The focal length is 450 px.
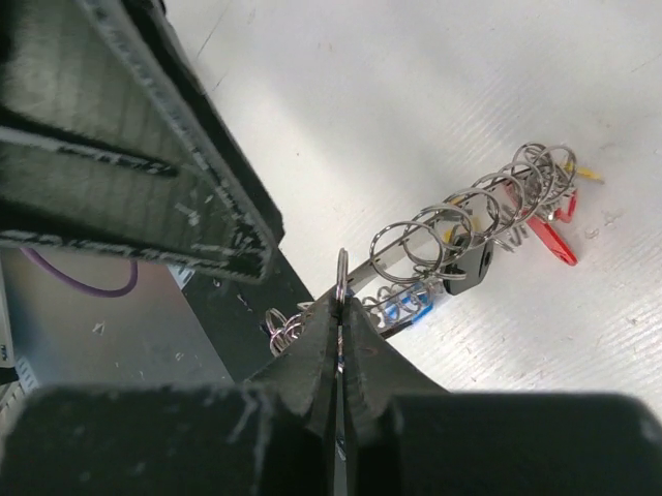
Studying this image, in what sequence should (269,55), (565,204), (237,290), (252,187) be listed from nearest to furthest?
(252,187) → (565,204) → (269,55) → (237,290)

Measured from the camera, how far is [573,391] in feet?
0.895

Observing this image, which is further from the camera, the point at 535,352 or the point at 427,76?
the point at 427,76

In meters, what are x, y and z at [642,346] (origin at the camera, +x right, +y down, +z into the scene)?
(0.182, 0.057, 0.251)

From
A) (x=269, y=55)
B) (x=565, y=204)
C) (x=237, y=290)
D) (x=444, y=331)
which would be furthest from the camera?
(x=237, y=290)

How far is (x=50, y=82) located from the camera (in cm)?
10.0

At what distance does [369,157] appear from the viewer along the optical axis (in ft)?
1.109

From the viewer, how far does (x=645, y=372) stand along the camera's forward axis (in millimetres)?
251

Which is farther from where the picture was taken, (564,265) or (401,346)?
(401,346)

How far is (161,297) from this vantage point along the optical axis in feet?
1.565

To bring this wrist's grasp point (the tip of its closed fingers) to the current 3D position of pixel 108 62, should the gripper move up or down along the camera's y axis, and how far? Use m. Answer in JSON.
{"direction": "up", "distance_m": 0.060}

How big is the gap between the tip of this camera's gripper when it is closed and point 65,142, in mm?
90

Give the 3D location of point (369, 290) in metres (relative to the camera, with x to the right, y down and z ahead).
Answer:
(0.030, 0.033, 0.345)

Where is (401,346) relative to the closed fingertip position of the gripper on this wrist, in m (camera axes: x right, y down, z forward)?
(0.050, 0.055, 0.184)

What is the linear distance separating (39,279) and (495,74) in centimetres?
61.6

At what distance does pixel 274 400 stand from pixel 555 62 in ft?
0.978

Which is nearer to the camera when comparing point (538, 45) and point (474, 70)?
point (538, 45)

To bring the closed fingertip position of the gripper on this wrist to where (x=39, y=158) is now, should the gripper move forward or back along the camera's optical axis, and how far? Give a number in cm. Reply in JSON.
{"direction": "back", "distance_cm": 4.5}

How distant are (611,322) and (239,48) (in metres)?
0.363

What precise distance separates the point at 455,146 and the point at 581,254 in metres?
0.107

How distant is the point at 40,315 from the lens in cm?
61.4

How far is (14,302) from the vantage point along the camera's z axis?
65.2 cm

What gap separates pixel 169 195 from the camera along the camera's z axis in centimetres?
11.3

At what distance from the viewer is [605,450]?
30 millimetres

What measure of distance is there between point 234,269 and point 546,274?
222mm

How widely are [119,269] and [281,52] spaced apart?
1.006ft

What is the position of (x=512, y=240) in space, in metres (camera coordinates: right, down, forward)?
(0.118, -0.005, 0.285)
